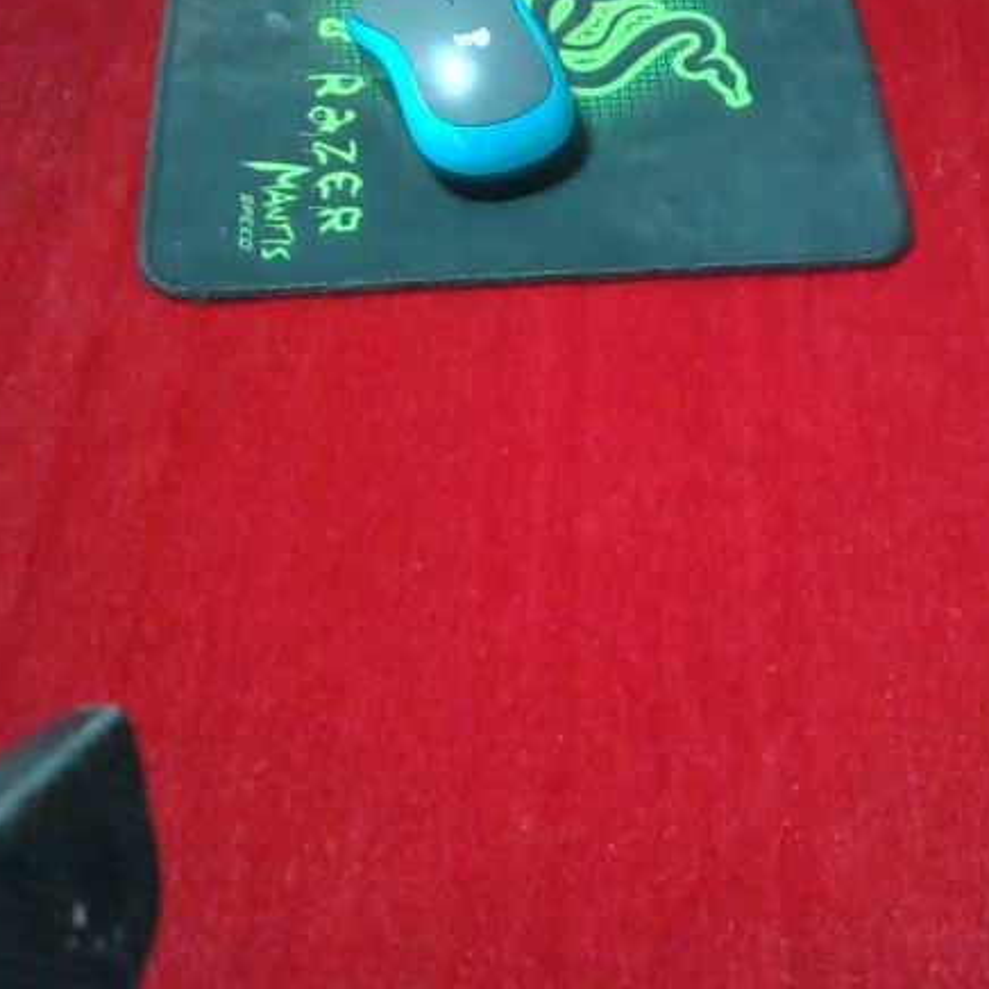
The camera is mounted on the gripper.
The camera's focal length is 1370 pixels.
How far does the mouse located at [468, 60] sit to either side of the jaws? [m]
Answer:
Maybe 0.063 m to the left.
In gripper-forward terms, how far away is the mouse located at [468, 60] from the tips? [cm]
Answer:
The mouse located at [468, 60] is 34.3 cm ahead.
